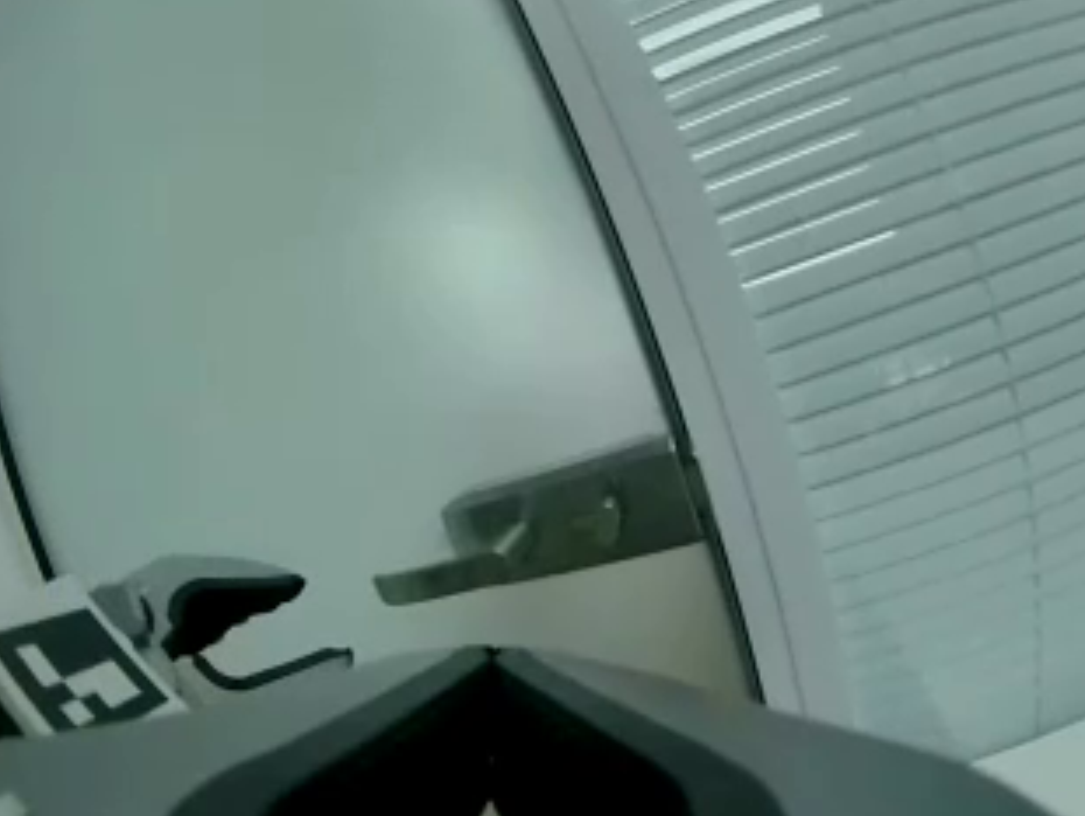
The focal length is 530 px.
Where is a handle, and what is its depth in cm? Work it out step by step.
Pixel: (558, 523)
Opposite edges: (519, 477), (543, 576)
Size in the image = √((543 − 519)² + (576 − 477)²) = 102 px
True size ≈ 6.9 cm
Depth = focal length × true size / size in the image = 530 × 6.9 / 102 = 35.9 cm
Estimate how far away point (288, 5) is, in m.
0.373
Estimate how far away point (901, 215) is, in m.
0.258
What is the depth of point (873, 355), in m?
0.275
